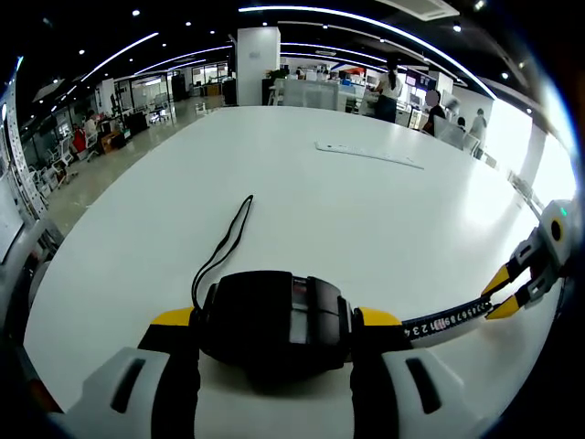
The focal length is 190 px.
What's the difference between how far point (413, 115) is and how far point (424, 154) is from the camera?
1956 mm more distance.
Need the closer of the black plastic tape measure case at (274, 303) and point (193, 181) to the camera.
Should be the black plastic tape measure case at (274, 303).
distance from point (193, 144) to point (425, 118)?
Roughly 3805 mm.
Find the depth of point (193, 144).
430 mm or so.
